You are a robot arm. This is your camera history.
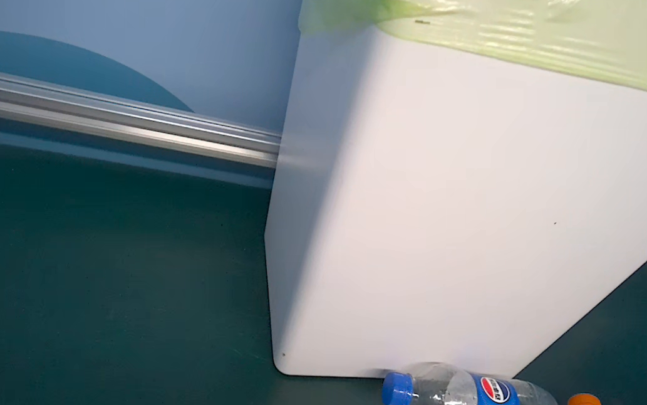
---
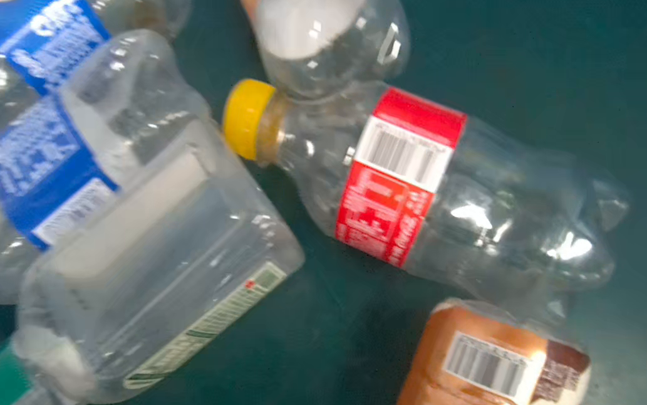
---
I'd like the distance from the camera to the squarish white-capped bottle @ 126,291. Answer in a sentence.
In camera coordinates, the squarish white-capped bottle @ 126,291 has a depth of 14.7 centimetres.
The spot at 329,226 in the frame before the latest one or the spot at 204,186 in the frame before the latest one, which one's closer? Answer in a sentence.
Of the spot at 329,226 in the frame before the latest one and the spot at 204,186 in the frame before the latest one, the one nearer the lens is the spot at 329,226 in the frame before the latest one.
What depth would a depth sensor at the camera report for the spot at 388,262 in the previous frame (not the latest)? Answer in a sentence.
The camera depth at the spot at 388,262 in the previous frame (not the latest) is 29.1 centimetres.
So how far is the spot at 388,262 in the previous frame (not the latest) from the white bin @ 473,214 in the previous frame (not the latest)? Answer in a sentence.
The actual distance between the spot at 388,262 in the previous frame (not the latest) and the white bin @ 473,214 in the previous frame (not the latest) is close to 6.2 centimetres.
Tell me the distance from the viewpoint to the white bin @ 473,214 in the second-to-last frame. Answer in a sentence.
The white bin @ 473,214 in the second-to-last frame has a depth from the camera of 27.3 centimetres.
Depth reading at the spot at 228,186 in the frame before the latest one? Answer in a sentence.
The range from the camera to the spot at 228,186 in the frame before the latest one is 54.2 centimetres.
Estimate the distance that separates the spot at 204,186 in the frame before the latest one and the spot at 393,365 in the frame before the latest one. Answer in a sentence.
The direct distance between the spot at 204,186 in the frame before the latest one and the spot at 393,365 in the frame before the latest one works out to 30.6 centimetres.
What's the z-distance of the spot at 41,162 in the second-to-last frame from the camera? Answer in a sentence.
The spot at 41,162 in the second-to-last frame has a depth from the camera of 47.7 centimetres.
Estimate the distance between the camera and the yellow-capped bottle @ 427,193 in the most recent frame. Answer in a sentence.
The camera sees the yellow-capped bottle @ 427,193 in the most recent frame at a depth of 15.2 centimetres.
